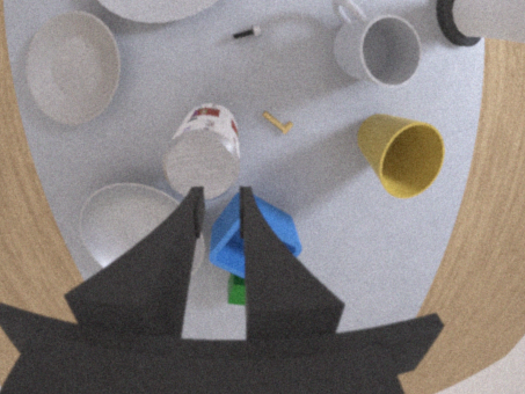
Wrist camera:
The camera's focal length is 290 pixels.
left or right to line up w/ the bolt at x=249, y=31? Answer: right
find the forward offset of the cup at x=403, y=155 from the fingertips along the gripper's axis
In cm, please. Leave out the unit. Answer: 18.3
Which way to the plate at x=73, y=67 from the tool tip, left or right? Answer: left
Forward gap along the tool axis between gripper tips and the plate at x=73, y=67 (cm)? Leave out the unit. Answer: 19.4
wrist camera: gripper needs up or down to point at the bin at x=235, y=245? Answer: down
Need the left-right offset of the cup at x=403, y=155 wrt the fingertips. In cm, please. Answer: 22.5 right
